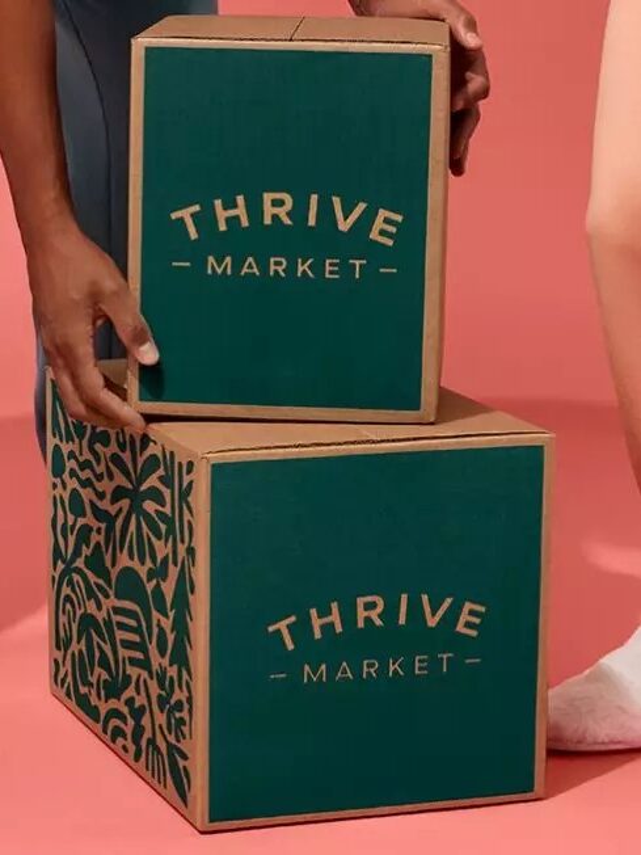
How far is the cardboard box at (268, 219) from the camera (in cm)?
186.9
